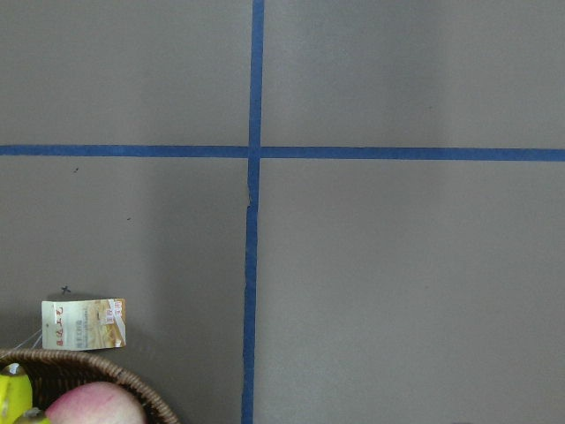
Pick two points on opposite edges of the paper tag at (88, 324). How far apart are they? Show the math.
Physical span ≈ 7.0 cm
Opposite edges: (43, 326), (125, 323)
Span in pixels = sqrt((125 - 43)^2 + (326 - 323)^2) = 82 px
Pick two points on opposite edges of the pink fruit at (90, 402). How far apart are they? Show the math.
Physical span ≈ 6.2 cm
Opposite edges: (53, 402), (139, 402)
Span in pixels = 139 - 53 = 86 px
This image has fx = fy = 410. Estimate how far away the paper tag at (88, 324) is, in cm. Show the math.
Distance from the camera = focal length * physical span / span in pixels = 410 * 7.0 / 82 = 35.0 cm
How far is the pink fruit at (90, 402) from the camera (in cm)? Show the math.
Distance from the camera = focal length * physical span / span in pixels = 410 * 6.2 / 86 = 29.6 cm
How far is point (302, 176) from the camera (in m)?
0.35
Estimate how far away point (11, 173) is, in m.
0.37
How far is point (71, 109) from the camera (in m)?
0.36
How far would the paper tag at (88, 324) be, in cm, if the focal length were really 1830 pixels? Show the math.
Distance from the camera = focal length * physical span / span in pixels = 1830 * 7.0 / 82 = 156.2 cm
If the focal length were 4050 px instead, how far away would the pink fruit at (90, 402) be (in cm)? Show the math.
Distance from the camera = focal length * physical span / span in pixels = 4050 * 6.2 / 86 = 292.0 cm
